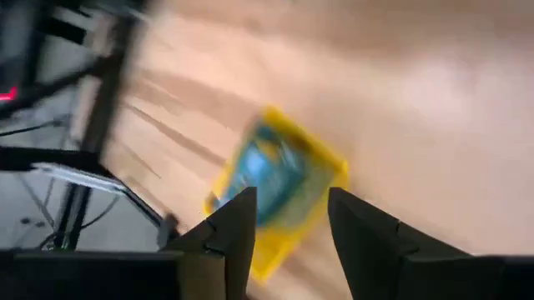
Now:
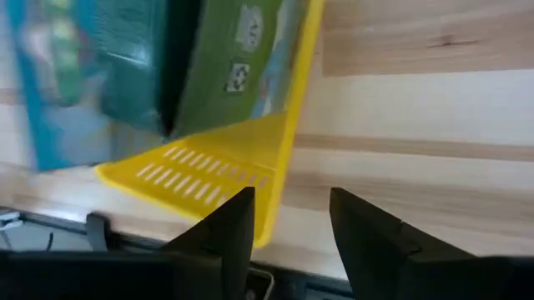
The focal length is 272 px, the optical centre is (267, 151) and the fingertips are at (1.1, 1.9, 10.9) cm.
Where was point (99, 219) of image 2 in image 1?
[173, 221]
